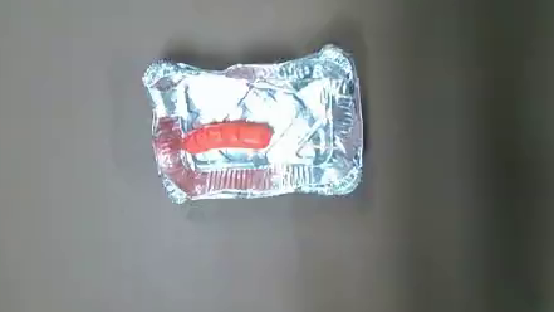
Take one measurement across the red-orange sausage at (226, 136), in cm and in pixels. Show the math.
True span ≈ 10.3 cm
Opposite edges: (183, 140), (272, 132)
Span in pixels = √((272 − 183)² + (140 − 132)²) = 89 px
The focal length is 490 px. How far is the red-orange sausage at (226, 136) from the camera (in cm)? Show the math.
Distance = focal length × true span / span in pixels = 490 × 10.3 / 89 = 56.7 cm
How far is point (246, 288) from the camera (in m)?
0.614
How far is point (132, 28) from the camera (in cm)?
54.4
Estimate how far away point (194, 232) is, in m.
0.600
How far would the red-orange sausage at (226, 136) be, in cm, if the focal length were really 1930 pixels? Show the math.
Distance = focal length × true span / span in pixels = 1930 × 10.3 / 89 = 223.4 cm
